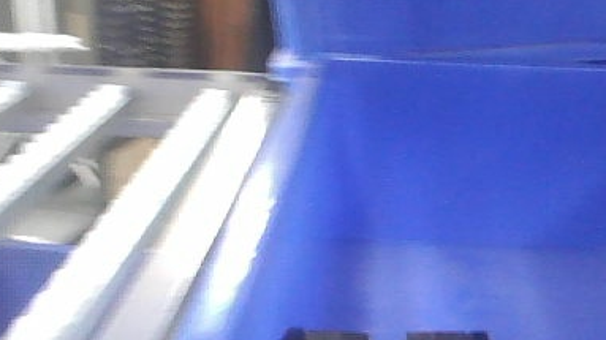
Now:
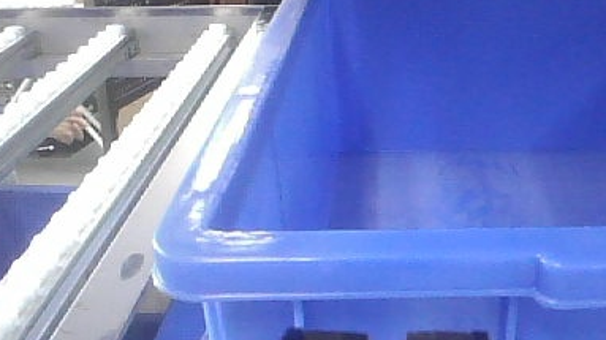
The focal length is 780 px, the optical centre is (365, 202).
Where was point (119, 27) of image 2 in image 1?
[119, 88]
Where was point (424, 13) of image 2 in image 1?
[426, 110]
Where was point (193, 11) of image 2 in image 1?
[194, 76]
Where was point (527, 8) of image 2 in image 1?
[527, 111]
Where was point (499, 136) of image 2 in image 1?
[494, 232]
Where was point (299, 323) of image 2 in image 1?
out of view
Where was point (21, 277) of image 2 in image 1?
out of view
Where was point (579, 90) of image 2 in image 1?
[575, 192]
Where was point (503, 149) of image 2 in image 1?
[498, 244]
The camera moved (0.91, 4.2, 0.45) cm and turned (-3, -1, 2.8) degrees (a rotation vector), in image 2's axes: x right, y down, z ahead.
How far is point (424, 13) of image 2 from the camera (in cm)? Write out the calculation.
Same point in image 1: (426, 110)
Lens distortion: small
With the camera's turn undone = (426, 110) rotated by (3, 1, -2.8) degrees = (435, 65)
Disparity in y = 65 - 13 = 52 px
Pixels from centre = 65 - 202 = -137 px
Depth = (focal length * move down - pixels from centre * move ahead) / disparity = (780 * 4.2 - (-137) * 0.45) / 52 = (3276 - (-61.65)) / 52 = 3337.65 / 52 = 64.2 cm
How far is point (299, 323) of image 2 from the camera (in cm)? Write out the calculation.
Same point in image 1: out of view, so can't triangulate
Estimated depth ~ 25.9 cm
